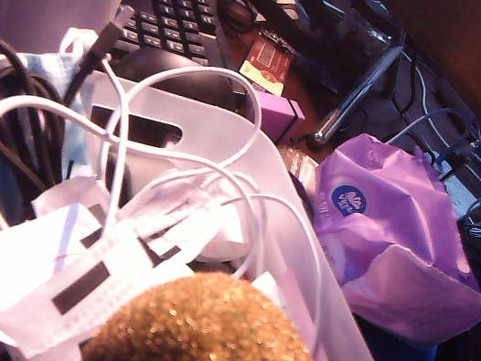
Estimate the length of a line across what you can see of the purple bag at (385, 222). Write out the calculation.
Physical span ≈ 16.0 cm
Edges: (349, 141), (439, 342)
Span in the image = sqrt((439 - 349)^2 + (342 - 141)^2) = 220 px
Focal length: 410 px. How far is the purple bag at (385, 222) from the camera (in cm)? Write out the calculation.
Depth = focal length * physical span / span in the image = 410 * 16.0 / 220 = 29.8 cm
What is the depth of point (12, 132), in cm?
15.4
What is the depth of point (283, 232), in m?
0.224
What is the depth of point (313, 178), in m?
0.379
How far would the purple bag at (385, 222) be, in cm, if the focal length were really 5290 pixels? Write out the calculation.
Depth = focal length * physical span / span in the image = 5290 * 16.0 / 220 = 384.7 cm
